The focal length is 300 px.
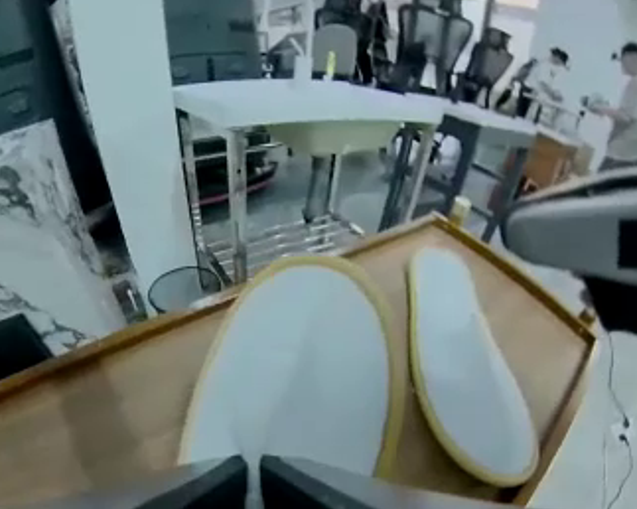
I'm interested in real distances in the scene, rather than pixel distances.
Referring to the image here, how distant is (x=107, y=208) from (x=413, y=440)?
1.20m

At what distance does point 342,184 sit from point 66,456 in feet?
5.79

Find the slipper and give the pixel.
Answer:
(298, 367)

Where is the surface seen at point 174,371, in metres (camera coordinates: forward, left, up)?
(0.205, 0.114, -0.093)

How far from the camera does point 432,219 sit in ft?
1.52

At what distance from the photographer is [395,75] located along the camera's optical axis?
2.07 metres

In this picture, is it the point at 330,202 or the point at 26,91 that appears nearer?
the point at 26,91

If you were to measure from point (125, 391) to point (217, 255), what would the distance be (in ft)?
3.04

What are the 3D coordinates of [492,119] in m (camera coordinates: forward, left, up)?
(1.364, -0.836, 0.655)

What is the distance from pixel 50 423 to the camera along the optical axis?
0.462 feet

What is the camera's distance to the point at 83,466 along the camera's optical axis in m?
0.13

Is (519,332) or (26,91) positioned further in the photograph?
(26,91)

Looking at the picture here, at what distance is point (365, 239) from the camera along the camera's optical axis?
39.0 cm

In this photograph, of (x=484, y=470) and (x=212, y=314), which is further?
(x=212, y=314)

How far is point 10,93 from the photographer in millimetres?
571

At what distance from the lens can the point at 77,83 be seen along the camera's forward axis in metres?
0.77

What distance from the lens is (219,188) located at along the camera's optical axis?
3.819ft

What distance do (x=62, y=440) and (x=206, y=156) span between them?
101.7 cm
